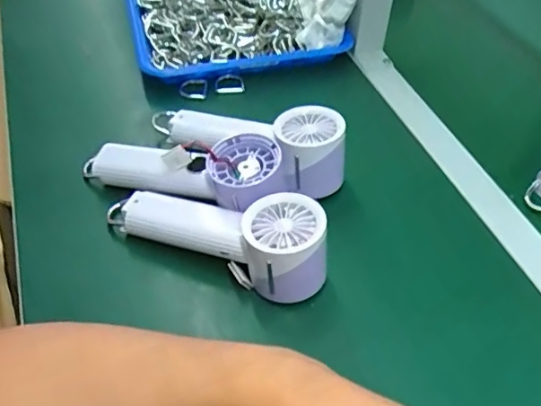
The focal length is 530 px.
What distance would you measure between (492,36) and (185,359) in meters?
0.731

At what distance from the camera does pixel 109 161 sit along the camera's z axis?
19.27 inches

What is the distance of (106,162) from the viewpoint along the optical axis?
0.489 meters

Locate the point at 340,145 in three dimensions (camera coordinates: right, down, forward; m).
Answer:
(0.061, -0.050, 0.461)

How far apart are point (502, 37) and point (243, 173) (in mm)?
587

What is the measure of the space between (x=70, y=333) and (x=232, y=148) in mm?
201

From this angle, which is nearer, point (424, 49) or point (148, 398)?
point (148, 398)

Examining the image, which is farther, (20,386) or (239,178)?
(239,178)

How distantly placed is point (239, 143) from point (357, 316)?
0.179m

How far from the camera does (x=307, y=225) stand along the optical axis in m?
0.397

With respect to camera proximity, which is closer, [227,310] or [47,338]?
[47,338]

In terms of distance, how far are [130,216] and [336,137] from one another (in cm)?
18.6

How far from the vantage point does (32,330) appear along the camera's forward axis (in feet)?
1.104

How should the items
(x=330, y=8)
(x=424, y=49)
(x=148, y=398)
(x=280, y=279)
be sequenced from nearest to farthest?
1. (x=148, y=398)
2. (x=280, y=279)
3. (x=330, y=8)
4. (x=424, y=49)

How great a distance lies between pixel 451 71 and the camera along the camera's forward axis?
83.3 centimetres

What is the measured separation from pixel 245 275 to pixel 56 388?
16.1 cm

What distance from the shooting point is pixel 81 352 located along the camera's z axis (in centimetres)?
31.5

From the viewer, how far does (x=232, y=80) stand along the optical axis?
23.67 inches

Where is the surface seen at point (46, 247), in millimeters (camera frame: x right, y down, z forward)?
(-274, 54, 656)

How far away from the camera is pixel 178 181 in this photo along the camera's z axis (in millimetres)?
460

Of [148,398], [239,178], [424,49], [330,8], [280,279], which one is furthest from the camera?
[424,49]

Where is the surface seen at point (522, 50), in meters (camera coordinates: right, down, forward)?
(0.405, -0.244, 0.841)

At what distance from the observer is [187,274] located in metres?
0.440
